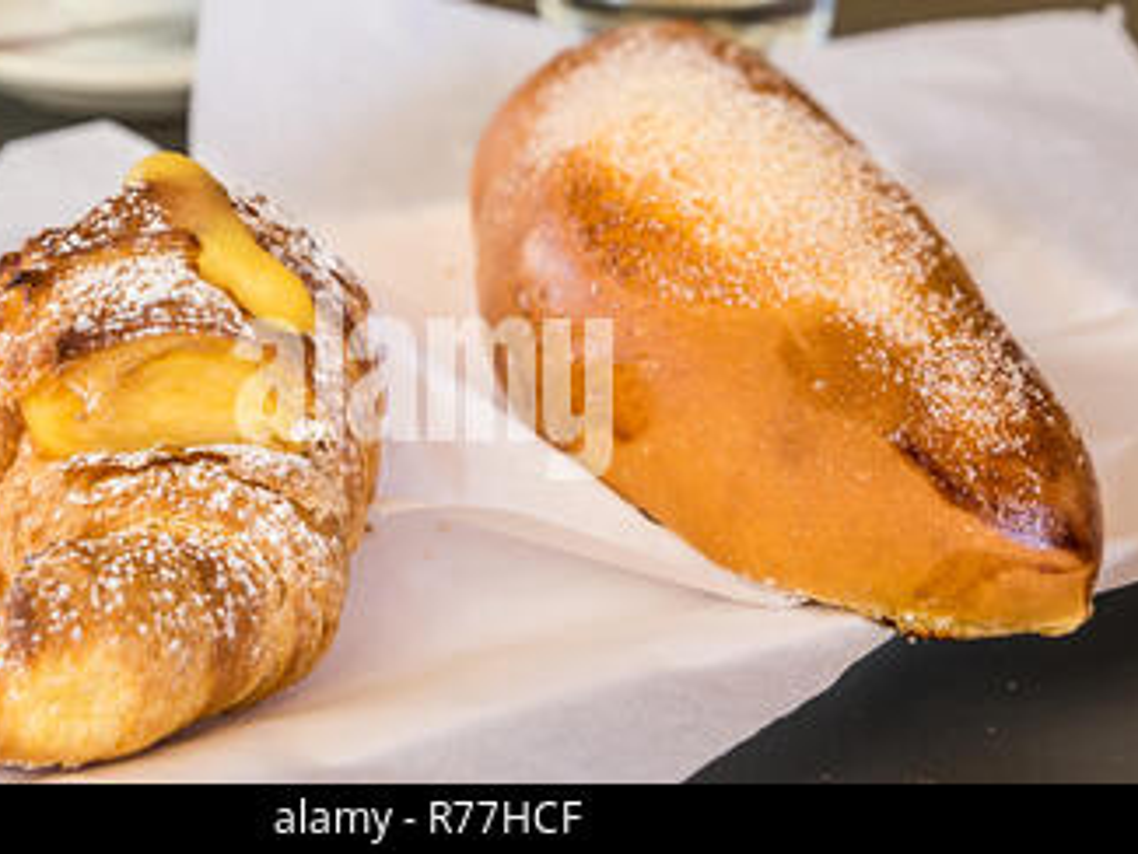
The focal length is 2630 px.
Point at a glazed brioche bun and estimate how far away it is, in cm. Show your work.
Location: (782, 341)
Endpoints: (530, 82), (1062, 628)
Size in the image = sqrt((1062 - 530)^2 + (628 - 82)^2) = 762 px
Physical size ≈ 14.5 cm
Depth = focal length * physical size / size in the image = 2630 * 14.5 / 762 = 50.0 cm
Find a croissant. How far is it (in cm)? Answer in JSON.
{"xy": [110, 463], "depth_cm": 45.1}
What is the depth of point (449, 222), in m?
0.60
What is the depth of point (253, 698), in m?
0.45
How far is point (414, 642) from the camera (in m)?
0.48
